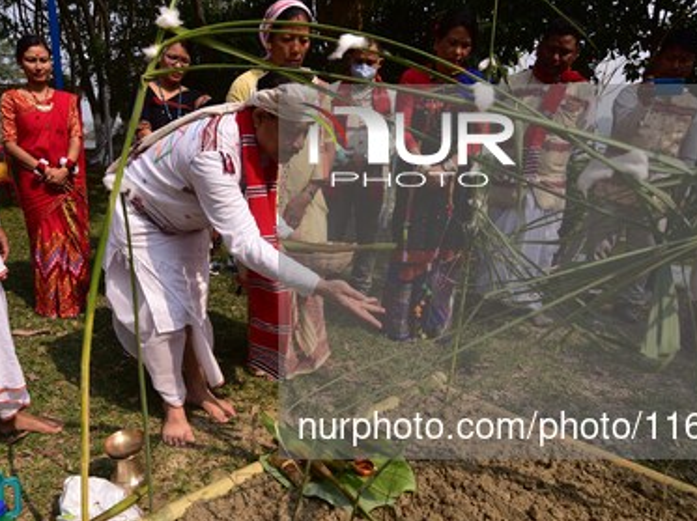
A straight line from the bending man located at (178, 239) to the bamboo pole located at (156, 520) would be 1.04 m long.
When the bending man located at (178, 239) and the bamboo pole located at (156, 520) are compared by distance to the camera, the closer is the bamboo pole.
